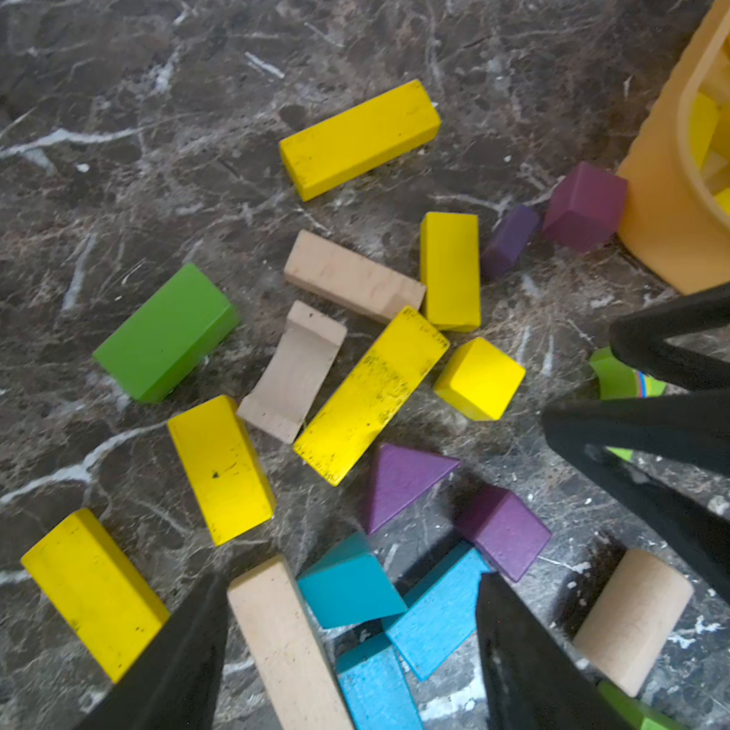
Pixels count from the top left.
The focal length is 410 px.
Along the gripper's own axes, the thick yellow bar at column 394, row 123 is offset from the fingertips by 2.5 cm to the right, 9.7 cm up and 20.4 cm forward.
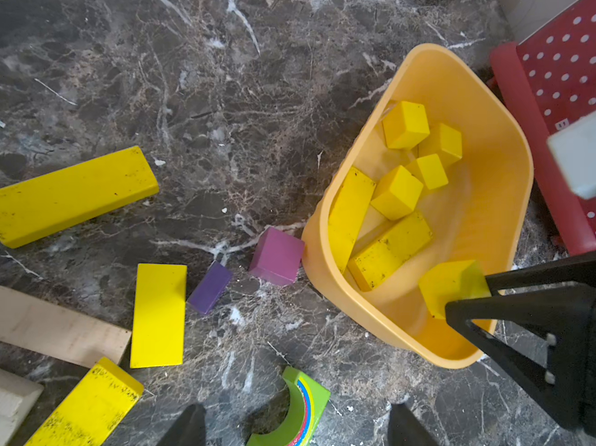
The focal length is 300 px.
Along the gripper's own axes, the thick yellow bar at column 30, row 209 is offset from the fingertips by 15.6 cm to the left, 2.7 cm up and 10.6 cm forward.
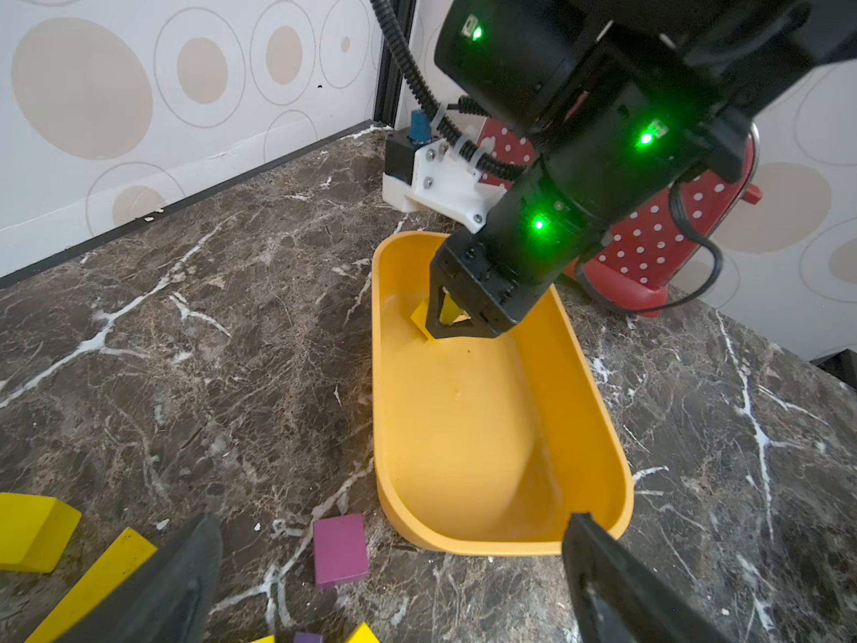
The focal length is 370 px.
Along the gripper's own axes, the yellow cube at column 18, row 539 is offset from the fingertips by 19.1 cm to the left, 8.7 cm down and 5.7 cm forward.
